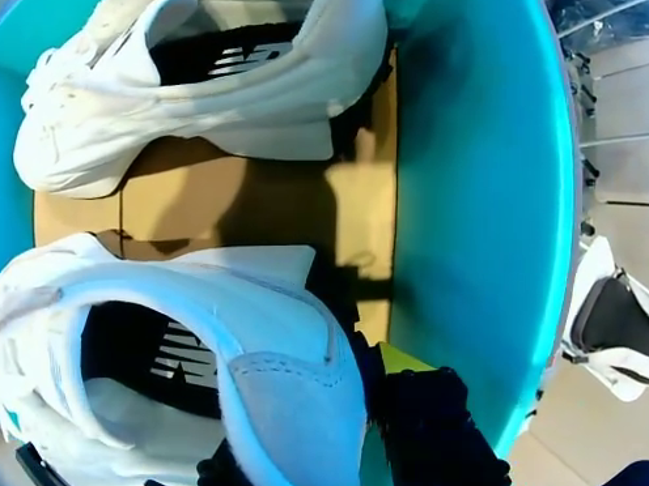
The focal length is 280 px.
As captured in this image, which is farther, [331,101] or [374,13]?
[331,101]

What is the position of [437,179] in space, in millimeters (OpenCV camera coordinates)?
(56, -32, 127)

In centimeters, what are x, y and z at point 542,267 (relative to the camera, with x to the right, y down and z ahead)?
(6.1, 0.7, 6.1)

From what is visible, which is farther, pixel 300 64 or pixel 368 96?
pixel 368 96

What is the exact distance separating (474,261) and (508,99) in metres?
0.063

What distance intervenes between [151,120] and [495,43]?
13.9 cm

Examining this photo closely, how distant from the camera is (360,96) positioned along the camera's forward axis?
12.3cm

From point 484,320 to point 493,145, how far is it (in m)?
0.065

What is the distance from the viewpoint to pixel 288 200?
181mm

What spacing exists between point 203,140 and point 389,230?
5.75 inches

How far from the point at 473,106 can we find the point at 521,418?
12.3 centimetres

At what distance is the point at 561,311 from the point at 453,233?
0.062 meters

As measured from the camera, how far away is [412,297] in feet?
0.519

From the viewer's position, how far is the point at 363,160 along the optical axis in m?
0.181

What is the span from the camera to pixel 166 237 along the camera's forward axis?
17.7 cm

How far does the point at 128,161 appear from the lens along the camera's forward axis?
0.523 ft

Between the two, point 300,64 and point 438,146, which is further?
point 438,146

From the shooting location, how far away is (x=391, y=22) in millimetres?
148

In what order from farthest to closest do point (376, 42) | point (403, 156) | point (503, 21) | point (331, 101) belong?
point (403, 156)
point (331, 101)
point (376, 42)
point (503, 21)

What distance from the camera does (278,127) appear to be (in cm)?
13.5

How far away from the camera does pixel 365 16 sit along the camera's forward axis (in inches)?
2.67

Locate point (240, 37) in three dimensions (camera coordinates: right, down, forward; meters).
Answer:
(-0.053, -0.119, 0.124)

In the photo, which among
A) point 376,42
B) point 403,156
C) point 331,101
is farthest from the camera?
point 403,156
